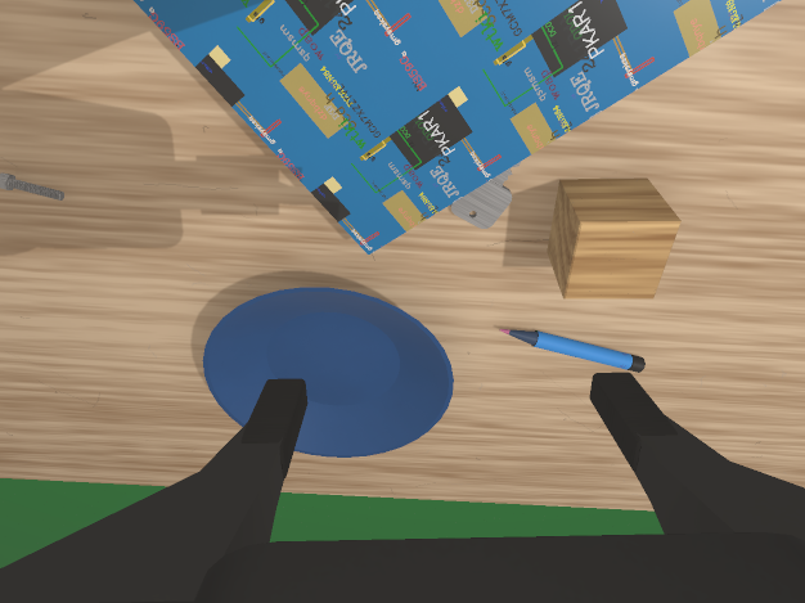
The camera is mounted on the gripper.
**Question:** How far off is the key from the fingertips in each gripper direction? No need to be exact. Tell me briefly.
**Answer:** 33 millimeters right, 10 millimeters up and 160 millimeters forward.

**Question:** Work out how the tool tip must move in its own frame to touch the bolt. No need to be exact. Tell me briefly.
**Answer:** 210 millimeters left, 20 millimeters up and 162 millimeters forward.

**Question:** Estimate the sideways and vertical offset of the block from the gripper's line of sight. No need to be exact. Answer in a sentence.
**Answer:** I'd say 83 millimeters right and 3 millimeters up.

**Question:** Distance the end effector must still advance to draw level with the pen? No need to be exact. Tell me briefly.
**Answer:** 179 millimeters more.

**Question:** How far do I need to slide sideways to line up with the pen? No need to be exact. Tell me briefly.
**Answer:** Approximately 101 millimeters right.

